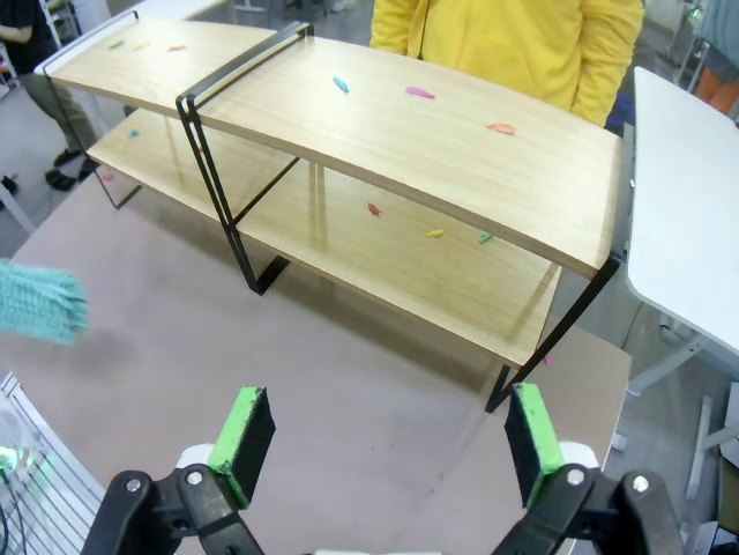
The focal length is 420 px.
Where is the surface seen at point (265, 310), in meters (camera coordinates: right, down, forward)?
(-0.166, 0.039, 0.640)

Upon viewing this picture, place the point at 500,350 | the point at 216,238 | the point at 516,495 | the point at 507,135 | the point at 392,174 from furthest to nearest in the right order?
1. the point at 216,238
2. the point at 516,495
3. the point at 500,350
4. the point at 507,135
5. the point at 392,174

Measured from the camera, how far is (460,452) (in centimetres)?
52.7

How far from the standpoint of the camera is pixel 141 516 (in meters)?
0.077

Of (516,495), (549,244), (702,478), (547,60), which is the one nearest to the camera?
(549,244)

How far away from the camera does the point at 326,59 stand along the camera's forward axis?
1.387 feet

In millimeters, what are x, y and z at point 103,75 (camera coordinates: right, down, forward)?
(-371, -292, 442)

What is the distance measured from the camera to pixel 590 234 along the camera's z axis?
29.2 centimetres

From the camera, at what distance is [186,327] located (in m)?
0.620

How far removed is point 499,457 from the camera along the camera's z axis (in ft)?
1.716

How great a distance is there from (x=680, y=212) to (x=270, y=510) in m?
0.913

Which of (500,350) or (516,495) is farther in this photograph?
(516,495)

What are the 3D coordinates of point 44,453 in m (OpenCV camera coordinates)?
(-0.591, 0.304, 0.542)

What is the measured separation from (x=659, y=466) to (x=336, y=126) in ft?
5.834

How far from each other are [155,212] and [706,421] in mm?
2176

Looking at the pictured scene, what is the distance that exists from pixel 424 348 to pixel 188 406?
0.360 metres

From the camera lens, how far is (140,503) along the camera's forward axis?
0.253ft

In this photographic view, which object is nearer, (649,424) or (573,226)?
(573,226)

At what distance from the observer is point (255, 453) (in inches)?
4.61

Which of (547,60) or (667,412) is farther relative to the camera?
(667,412)

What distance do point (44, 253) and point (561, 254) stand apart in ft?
3.079

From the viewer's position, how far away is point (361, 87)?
389 mm

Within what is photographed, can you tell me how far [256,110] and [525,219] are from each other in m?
0.264
